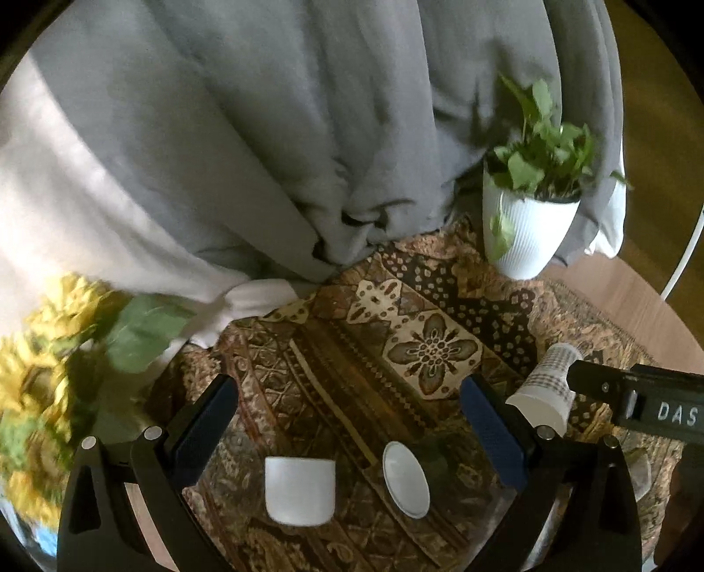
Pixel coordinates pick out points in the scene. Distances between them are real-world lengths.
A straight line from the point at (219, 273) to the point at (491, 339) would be 14.0 inches long.
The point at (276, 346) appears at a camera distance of 14.5 inches.
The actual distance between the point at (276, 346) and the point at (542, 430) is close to 13.7 inches.
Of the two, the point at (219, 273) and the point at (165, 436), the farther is the point at (219, 273).
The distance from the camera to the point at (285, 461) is 8.6 inches.
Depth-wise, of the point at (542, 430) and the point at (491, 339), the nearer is the point at (542, 430).
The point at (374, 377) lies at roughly 12.2 inches from the camera.
